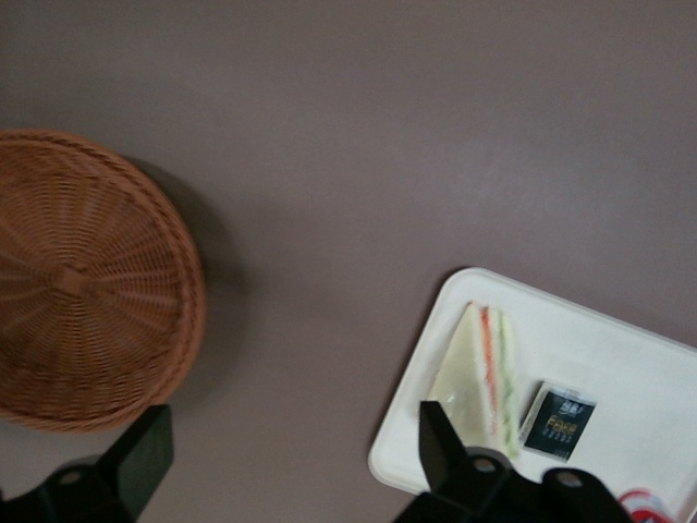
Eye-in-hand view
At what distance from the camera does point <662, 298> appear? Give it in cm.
43.9 cm

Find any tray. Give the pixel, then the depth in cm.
<633, 348>, 44.9 cm

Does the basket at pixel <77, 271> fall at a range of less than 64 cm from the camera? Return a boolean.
True

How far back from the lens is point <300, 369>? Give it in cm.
46.0 cm

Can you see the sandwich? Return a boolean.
True

